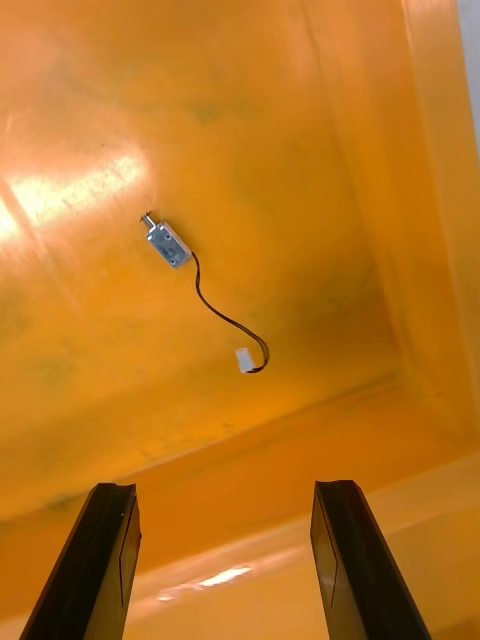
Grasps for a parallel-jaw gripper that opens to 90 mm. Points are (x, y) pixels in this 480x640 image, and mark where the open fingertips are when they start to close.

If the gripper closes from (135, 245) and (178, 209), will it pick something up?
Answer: Yes

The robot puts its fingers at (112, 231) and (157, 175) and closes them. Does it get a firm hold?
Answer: No

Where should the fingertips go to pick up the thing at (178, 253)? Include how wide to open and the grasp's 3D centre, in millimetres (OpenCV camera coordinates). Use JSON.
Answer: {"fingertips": [[140, 260], [191, 213]], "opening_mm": 34, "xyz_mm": [-31, -35, 189]}

